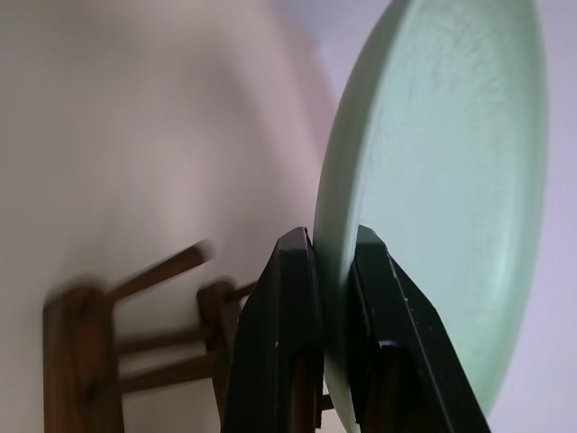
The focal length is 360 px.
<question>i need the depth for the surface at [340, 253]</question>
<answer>roughly 7.1 centimeters</answer>
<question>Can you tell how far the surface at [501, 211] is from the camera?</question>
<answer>roughly 19.6 centimeters</answer>
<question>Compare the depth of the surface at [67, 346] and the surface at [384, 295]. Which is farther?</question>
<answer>the surface at [67, 346]</answer>
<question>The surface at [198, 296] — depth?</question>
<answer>roughly 24.7 centimeters</answer>
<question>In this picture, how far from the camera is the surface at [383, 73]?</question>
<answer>roughly 7.4 centimeters</answer>
